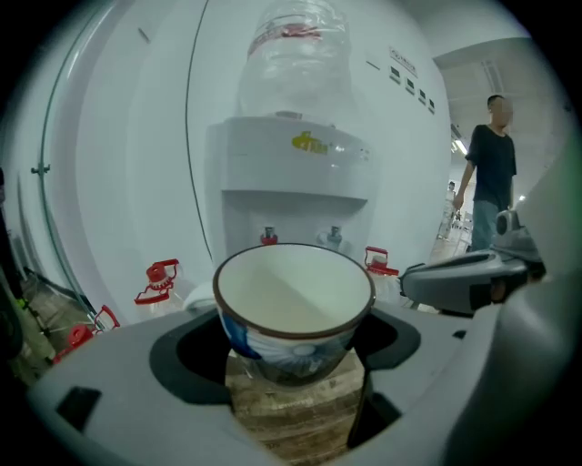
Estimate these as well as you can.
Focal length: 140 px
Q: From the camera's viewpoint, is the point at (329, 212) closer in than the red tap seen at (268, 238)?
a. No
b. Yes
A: a. No
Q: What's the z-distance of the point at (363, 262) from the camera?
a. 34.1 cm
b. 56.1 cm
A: b. 56.1 cm
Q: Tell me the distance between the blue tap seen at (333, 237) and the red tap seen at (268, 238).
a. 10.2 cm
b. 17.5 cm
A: a. 10.2 cm
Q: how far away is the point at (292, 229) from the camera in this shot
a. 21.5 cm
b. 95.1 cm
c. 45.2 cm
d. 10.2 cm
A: a. 21.5 cm
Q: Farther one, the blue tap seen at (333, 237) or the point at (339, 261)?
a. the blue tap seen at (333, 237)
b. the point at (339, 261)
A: a. the blue tap seen at (333, 237)
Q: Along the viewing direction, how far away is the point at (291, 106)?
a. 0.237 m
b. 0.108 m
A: a. 0.237 m
